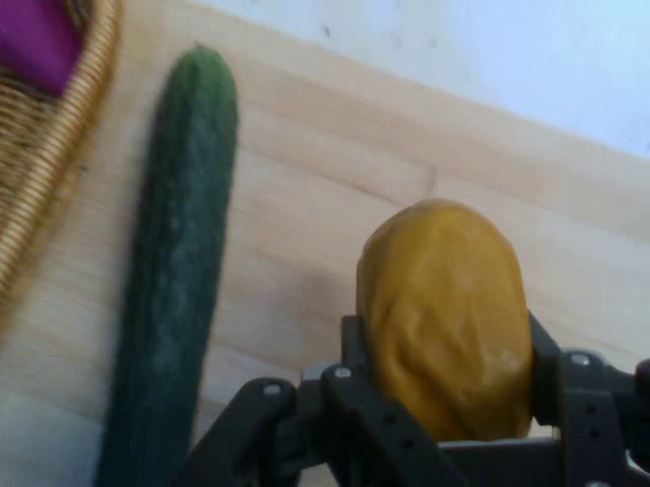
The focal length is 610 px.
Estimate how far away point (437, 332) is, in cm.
15.0
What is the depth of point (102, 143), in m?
0.318
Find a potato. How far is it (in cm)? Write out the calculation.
Position in the image: (446, 315)
Edges: (364, 322), (528, 318)
Apparent size = sqrt((528 - 364)**2 + (322 - 318)**2) = 164 px
Real size ~ 4.1 cm
Distance = focal length * real size / apparent size = 610 * 4.1 / 164 = 15.2 cm
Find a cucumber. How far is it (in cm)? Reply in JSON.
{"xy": [178, 273], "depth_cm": 26.7}
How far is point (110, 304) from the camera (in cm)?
29.7
